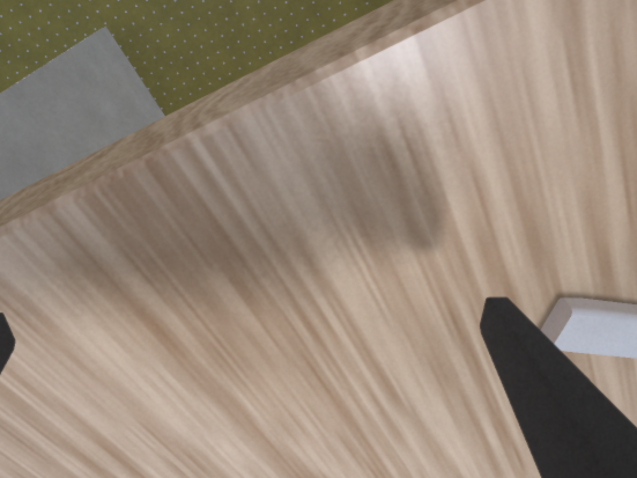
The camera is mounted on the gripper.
Operator: Need the farther of point (447, 323) and point (540, 28) from the camera.
Robot: point (447, 323)
Operator: Need the farther of point (608, 115) and point (550, 270) from the camera.
Robot: point (550, 270)
Operator: Need the farther of point (377, 230) and point (501, 31) from the camera.
Robot: point (377, 230)
